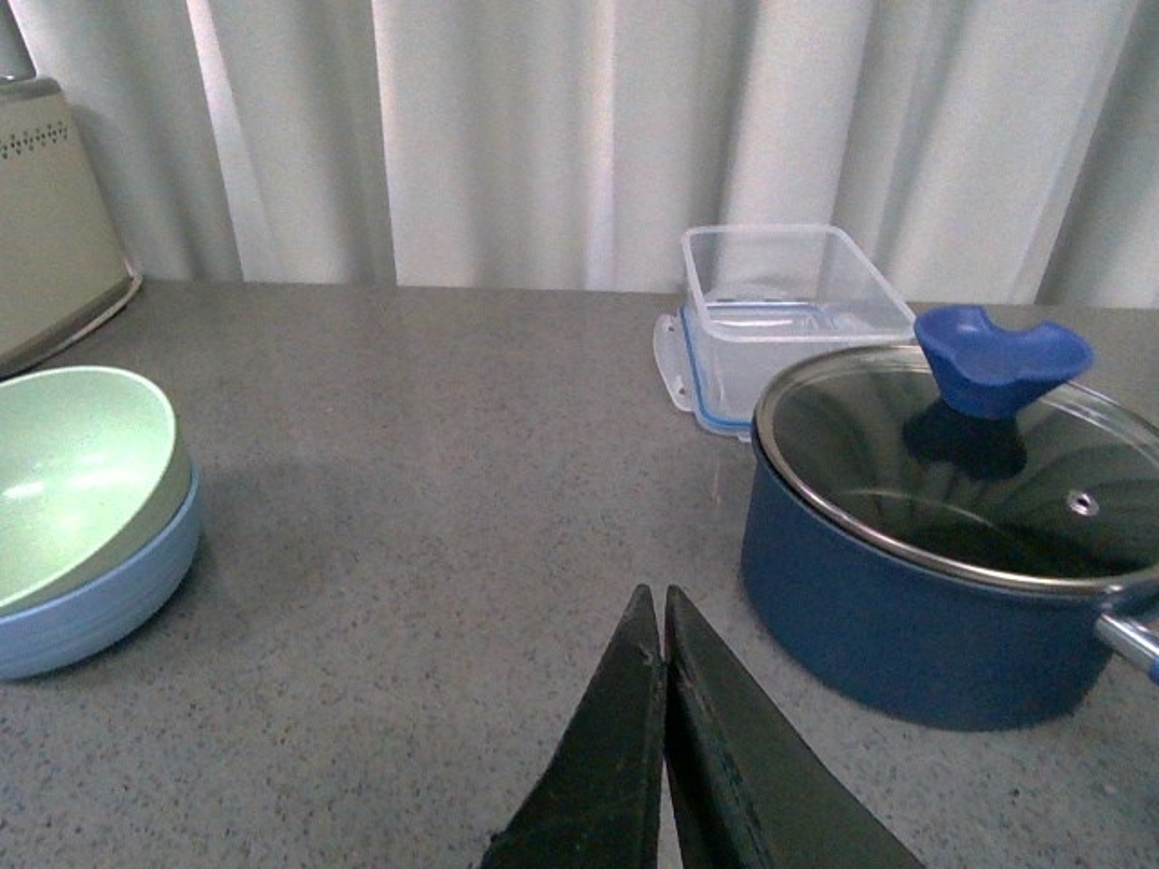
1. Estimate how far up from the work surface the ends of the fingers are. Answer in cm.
17.8 cm
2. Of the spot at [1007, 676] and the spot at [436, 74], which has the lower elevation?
the spot at [1007, 676]
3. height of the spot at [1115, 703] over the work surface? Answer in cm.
0.0 cm
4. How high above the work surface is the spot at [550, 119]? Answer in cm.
14.9 cm
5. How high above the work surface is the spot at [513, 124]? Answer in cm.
14.4 cm
